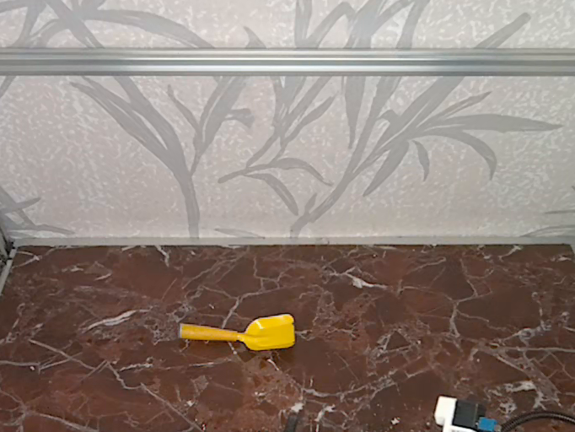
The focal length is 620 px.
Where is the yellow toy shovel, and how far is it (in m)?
(270, 332), 1.099 m
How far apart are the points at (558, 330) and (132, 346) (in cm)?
75.6
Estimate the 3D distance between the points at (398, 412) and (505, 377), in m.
0.200
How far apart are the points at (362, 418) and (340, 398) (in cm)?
4.9
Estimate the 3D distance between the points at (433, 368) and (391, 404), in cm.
10.8
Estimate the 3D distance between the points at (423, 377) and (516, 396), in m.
0.152
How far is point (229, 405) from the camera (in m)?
1.008
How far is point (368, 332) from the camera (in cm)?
110.4
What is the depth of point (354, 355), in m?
1.072
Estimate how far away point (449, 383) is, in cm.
103.9
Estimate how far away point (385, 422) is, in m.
0.989
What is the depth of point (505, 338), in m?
1.098
